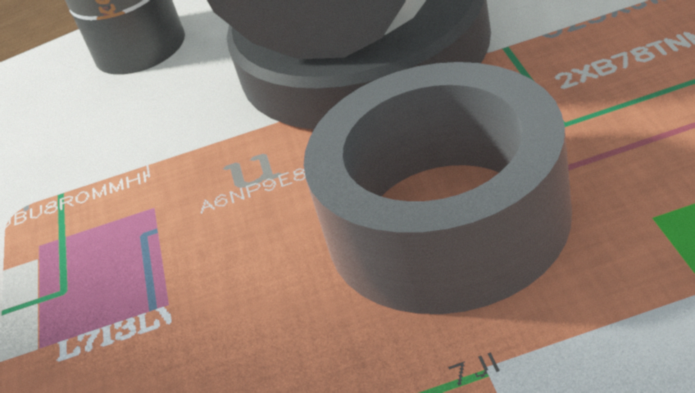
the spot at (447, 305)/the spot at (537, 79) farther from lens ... The spot at (537, 79).
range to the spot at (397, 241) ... 37.8 centimeters.
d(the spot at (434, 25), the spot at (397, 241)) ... 16.2 centimeters.
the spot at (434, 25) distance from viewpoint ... 49.9 centimeters.
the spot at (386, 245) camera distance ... 38.2 centimeters.
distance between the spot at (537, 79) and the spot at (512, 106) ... 9.6 centimeters.
